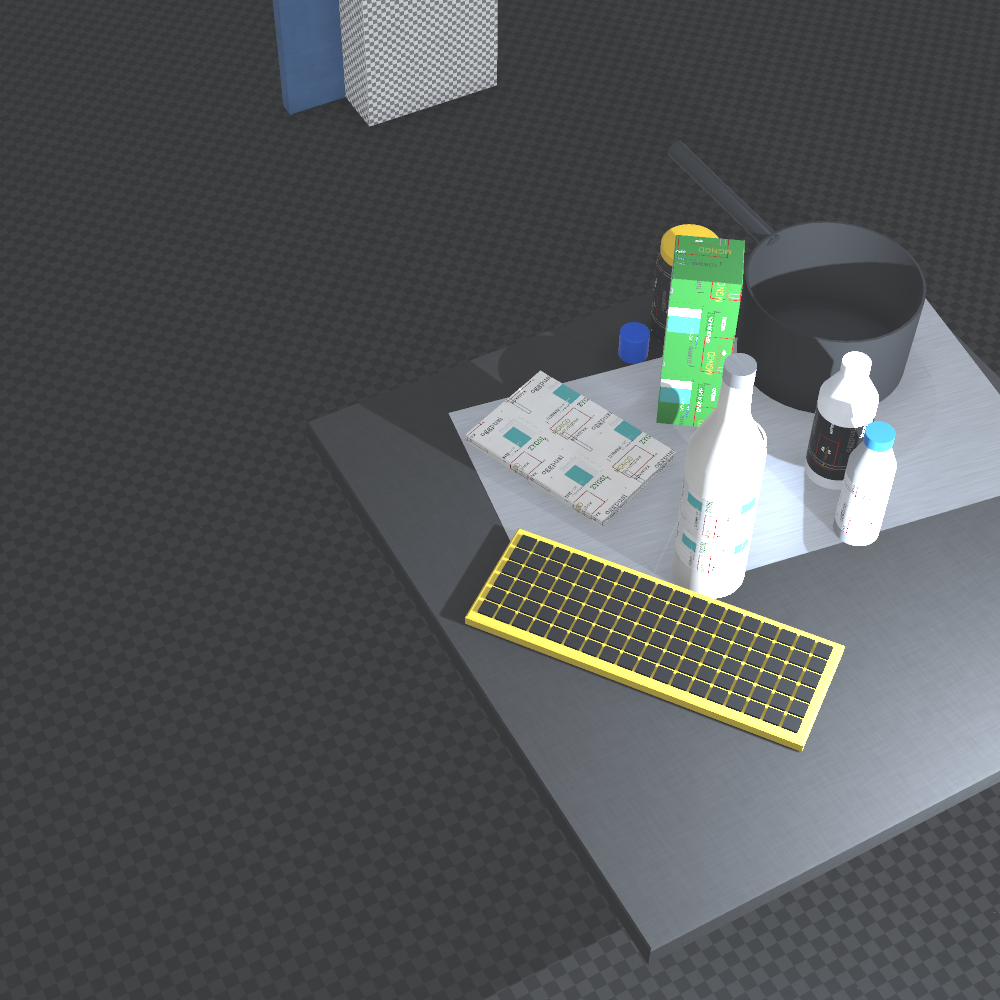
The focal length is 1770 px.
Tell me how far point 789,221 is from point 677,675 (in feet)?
6.442

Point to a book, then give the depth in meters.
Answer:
[570, 447], 1.936 meters

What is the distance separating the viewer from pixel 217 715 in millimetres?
2736

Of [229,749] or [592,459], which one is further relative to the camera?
[229,749]

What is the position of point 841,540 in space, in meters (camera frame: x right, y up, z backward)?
(0.361, -0.043, -1.866)

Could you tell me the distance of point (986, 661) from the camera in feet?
5.794

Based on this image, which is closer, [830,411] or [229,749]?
[830,411]

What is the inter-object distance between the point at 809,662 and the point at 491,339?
5.383ft

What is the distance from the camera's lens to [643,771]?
1.679m

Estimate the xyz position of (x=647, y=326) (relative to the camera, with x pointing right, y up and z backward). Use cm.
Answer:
(17.3, 20.4, -207.7)

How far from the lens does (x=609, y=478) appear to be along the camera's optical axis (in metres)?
1.907

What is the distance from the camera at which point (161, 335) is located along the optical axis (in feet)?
10.773

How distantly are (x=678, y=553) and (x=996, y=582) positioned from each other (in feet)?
1.105

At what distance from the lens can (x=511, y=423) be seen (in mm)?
1959

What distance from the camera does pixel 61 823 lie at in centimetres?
261.0

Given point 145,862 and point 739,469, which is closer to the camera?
point 739,469

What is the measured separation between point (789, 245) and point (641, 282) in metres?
1.358

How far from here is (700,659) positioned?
1743mm
